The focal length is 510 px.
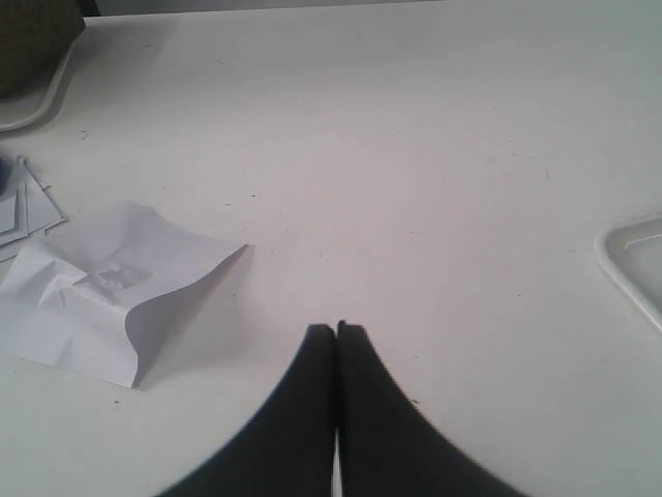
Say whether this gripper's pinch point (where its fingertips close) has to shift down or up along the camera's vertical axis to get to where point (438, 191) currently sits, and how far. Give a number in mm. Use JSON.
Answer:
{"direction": "up", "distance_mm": 57}

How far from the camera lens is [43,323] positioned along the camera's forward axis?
0.962ft

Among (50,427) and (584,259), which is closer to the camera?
(50,427)

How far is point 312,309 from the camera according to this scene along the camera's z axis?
298mm

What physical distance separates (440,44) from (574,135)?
0.668 ft

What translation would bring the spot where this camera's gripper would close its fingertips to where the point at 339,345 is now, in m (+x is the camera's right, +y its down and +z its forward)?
(0.000, -0.007, -0.015)

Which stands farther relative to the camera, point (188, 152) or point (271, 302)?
point (188, 152)

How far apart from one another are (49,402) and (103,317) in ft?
0.163

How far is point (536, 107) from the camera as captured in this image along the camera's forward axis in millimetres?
455

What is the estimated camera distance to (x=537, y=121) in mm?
438

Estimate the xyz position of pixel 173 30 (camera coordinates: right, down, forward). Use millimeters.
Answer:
(-188, -235, 620)

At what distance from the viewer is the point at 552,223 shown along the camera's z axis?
34.4 centimetres

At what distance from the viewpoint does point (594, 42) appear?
543mm

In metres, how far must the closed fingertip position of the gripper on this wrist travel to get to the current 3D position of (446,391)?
0.157

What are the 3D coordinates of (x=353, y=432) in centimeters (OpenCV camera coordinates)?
(0.4, 3.1, 7.6)

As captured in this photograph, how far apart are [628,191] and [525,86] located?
0.162 meters

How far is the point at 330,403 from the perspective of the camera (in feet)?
0.286

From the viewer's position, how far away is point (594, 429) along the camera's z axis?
0.240 m

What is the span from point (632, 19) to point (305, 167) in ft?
1.461

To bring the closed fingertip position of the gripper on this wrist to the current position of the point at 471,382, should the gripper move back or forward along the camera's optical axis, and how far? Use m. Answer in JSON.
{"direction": "forward", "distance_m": 0.140}

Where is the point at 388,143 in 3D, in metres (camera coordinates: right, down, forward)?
(0.049, -0.068, 0.424)

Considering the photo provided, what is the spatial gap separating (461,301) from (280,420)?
0.776 ft

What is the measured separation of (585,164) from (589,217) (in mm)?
64

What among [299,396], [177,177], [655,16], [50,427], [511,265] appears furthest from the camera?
[655,16]

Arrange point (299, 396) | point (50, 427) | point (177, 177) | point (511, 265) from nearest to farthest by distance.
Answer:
point (299, 396), point (50, 427), point (511, 265), point (177, 177)

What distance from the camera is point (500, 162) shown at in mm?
397
